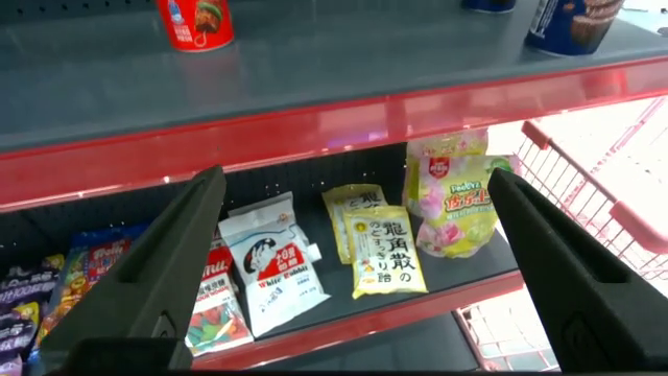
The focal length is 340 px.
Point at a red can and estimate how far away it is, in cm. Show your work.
Position in the image: (195, 19)
Endpoints: (165, 26), (231, 26)
Apparent span = 231 - 165 = 66 px
Real span: about 6.4 cm
Distance from the camera = focal length * real span / apparent span = 340 * 6.4 / 66 = 33.0 cm
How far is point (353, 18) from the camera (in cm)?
40.8
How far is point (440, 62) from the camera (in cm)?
31.2
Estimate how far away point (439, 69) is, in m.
0.301
